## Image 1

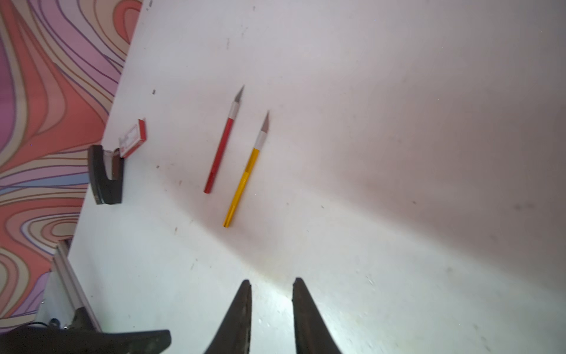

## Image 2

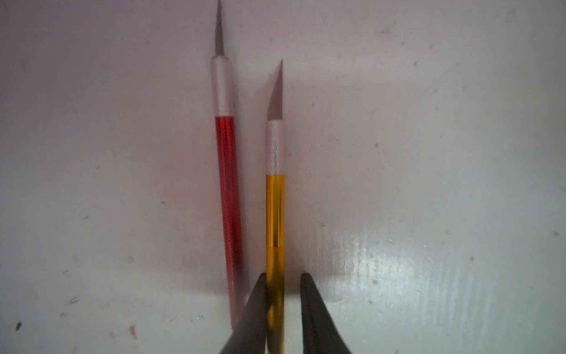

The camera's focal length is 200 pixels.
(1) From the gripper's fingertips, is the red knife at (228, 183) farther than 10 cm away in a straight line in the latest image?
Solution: No.
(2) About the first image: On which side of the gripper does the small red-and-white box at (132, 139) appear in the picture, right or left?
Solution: Left.
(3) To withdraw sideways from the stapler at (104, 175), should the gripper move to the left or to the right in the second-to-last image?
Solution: Right.
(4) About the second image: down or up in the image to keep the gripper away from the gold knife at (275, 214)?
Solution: Down.
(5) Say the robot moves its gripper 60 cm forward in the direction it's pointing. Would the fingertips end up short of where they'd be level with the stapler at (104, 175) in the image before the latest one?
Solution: No.
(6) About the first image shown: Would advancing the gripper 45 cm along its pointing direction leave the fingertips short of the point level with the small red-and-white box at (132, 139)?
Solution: No.
